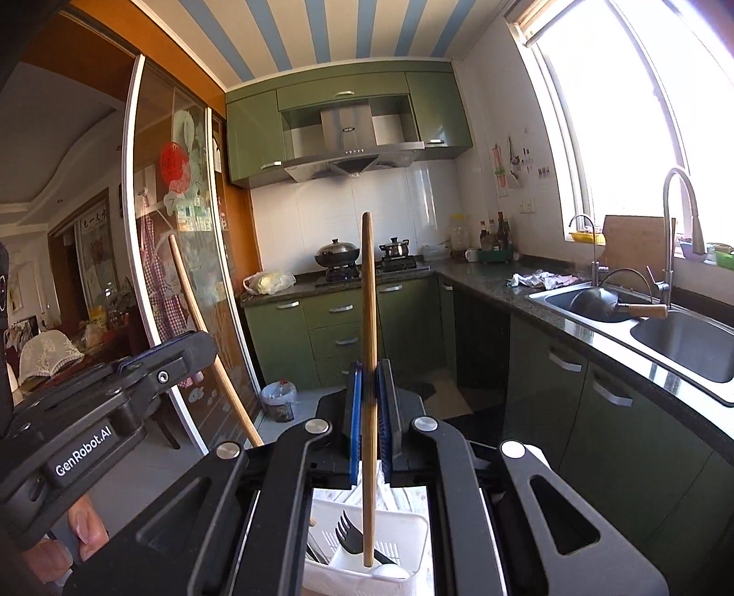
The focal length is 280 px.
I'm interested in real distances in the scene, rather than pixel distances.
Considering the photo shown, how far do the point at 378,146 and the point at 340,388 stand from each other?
5.408 ft

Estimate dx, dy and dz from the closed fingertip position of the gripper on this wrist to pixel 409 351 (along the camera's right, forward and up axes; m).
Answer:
(0.302, 1.740, -0.292)

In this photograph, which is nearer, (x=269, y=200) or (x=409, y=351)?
(x=409, y=351)

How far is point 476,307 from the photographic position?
1.172 metres

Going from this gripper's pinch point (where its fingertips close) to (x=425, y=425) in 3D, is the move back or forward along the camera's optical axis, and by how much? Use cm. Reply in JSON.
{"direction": "back", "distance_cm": 5.0}

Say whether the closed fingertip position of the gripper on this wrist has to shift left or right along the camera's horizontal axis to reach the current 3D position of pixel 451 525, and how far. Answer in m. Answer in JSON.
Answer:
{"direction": "right", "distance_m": 0.017}

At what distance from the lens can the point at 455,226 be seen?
7.056 ft

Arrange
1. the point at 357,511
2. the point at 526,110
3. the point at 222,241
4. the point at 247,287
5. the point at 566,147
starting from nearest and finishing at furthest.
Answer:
the point at 357,511, the point at 566,147, the point at 526,110, the point at 222,241, the point at 247,287

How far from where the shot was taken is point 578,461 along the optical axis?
49.3cm

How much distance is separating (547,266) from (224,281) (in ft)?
6.128

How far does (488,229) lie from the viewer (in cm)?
174.9

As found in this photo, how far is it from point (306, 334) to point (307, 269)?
0.646 meters

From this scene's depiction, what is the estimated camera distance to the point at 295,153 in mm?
2024

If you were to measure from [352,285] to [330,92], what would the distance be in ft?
4.542

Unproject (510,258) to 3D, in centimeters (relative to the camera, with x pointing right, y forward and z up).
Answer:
(92.0, 160.8, 27.9)

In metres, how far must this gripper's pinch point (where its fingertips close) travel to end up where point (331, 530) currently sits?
0.165

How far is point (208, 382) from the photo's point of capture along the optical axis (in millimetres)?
1218

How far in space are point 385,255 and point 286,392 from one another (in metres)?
1.156

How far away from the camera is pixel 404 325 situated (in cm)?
181.4

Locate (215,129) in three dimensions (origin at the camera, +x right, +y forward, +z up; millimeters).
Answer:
(-1023, 1473, 1189)

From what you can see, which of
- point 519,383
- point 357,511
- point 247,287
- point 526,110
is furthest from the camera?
point 247,287

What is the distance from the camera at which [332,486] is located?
67 mm

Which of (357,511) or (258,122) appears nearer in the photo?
(357,511)

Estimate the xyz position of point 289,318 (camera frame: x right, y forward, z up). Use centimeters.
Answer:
(-48.1, 176.3, -10.2)

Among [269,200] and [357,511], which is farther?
[269,200]

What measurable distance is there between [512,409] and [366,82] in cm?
213.4

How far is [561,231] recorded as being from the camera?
3.813 ft
